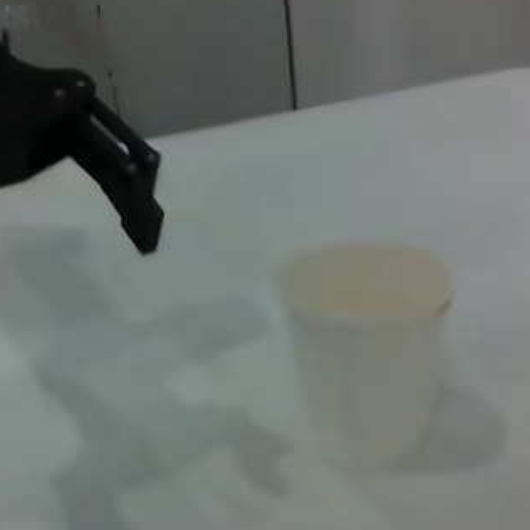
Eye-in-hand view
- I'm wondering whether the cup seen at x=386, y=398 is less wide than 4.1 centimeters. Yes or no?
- No.
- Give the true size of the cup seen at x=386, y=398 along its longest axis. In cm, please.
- 9.8 centimeters.
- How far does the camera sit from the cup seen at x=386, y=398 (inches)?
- 16.9 inches.
